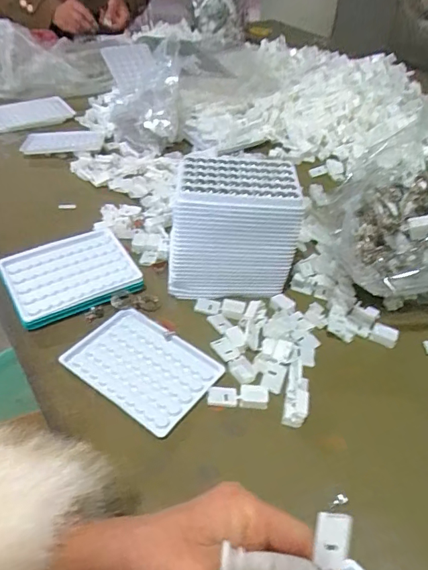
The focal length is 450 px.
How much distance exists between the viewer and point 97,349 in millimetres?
442

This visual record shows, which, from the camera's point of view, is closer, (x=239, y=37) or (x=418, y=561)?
(x=418, y=561)

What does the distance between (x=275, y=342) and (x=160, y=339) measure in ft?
0.377

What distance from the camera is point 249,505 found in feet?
0.777

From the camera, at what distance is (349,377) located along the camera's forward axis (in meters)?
0.449

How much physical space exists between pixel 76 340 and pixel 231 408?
165mm

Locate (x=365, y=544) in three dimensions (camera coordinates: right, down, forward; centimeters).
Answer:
(11.2, 19.1, 33.4)

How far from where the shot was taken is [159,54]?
0.767 metres

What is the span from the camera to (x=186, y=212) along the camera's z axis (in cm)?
45.5

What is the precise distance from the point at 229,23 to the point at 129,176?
2.873 ft

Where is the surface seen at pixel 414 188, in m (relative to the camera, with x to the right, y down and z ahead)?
(0.219, -0.105, 0.495)

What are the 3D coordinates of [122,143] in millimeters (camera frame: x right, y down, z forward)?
(-156, -241, 773)

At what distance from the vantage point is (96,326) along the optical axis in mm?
464

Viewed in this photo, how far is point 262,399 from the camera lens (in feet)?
1.365

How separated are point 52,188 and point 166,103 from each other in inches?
9.59

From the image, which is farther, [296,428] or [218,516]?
[296,428]

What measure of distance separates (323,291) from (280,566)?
0.352m

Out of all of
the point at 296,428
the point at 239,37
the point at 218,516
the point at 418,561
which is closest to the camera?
the point at 218,516

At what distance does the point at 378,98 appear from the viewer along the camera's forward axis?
82.4 centimetres

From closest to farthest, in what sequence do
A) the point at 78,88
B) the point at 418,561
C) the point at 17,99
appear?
1. the point at 418,561
2. the point at 17,99
3. the point at 78,88

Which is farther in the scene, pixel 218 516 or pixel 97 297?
pixel 97 297

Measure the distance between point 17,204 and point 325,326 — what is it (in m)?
0.636

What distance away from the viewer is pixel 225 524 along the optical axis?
230 mm
